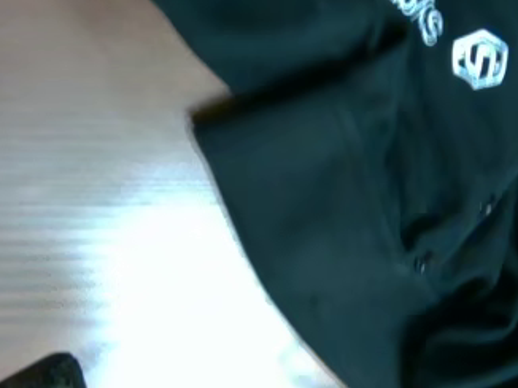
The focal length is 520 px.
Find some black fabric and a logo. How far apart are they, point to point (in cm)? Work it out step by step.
Black fabric: pixel (428, 194), depth ≈ 25.0 cm
Logo: pixel (477, 50), depth ≈ 22.6 cm
Difference across the image ≈ 6.6 cm
Depth difference = 25.0 − 22.6 = 2.4 cm
Straight-line distance = √(difference across the image² + depth difference²) = √(6.6² + 2.4²) = 7.0 cm
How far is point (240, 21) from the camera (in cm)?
20.2
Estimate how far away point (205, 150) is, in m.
0.22
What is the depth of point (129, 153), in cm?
20.9
